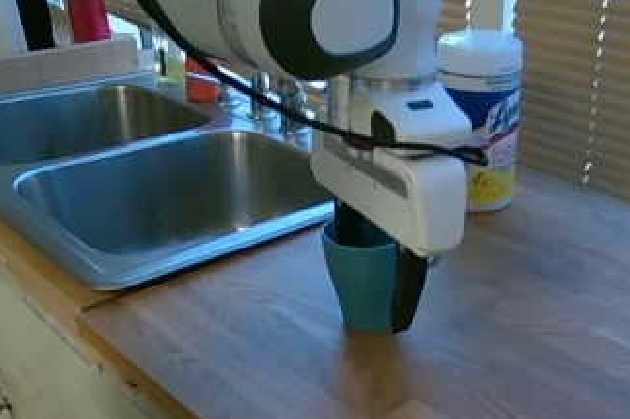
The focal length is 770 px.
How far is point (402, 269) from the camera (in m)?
0.63
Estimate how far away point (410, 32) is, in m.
0.56
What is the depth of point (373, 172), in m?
0.63
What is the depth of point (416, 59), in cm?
56.8
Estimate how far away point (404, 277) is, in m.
0.64
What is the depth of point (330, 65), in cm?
50.1
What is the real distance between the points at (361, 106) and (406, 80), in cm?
3.8
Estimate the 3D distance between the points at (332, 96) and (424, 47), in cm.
7.9
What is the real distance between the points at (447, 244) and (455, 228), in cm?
1.3
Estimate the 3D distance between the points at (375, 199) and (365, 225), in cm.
8.4
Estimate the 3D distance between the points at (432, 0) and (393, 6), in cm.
5.2
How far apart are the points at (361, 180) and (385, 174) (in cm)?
3.7
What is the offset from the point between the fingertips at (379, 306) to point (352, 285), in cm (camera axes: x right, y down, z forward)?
-2.7, -2.1, 2.3
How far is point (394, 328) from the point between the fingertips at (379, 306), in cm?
4.8
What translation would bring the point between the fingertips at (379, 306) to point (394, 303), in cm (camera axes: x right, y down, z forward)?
1.6, -0.2, -5.3
